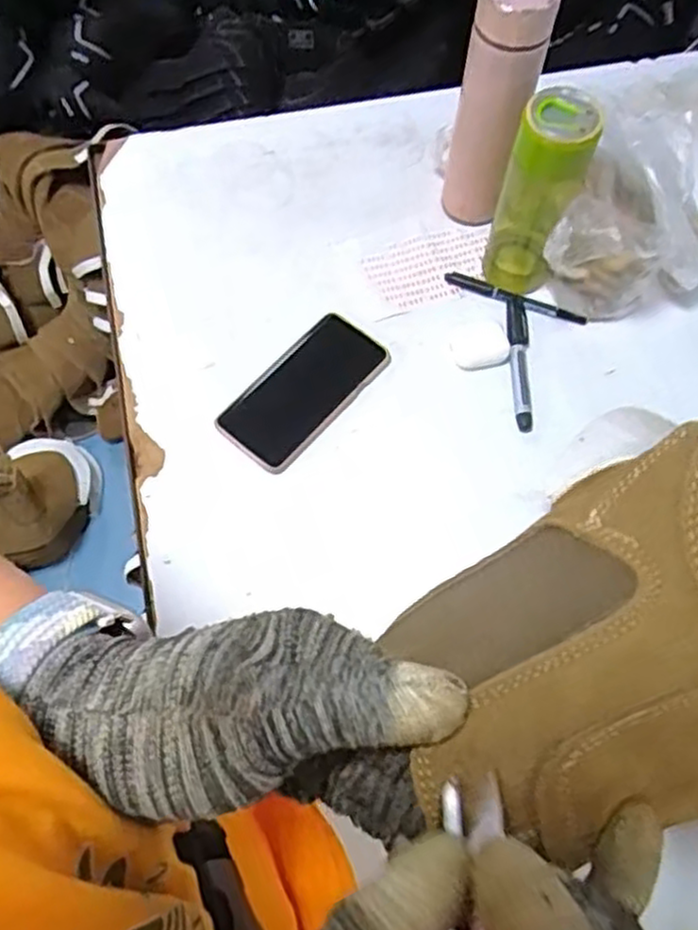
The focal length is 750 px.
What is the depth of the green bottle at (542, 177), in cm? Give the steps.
Opposite edges: (573, 87), (506, 291)
True size ≈ 19.0 cm
Apparent size = sqrt((573 - 506)^2 + (291 - 87)^2) = 215 px
Distance = focal length * true size / apparent size = 750 * 19.0 / 215 = 66.3 cm
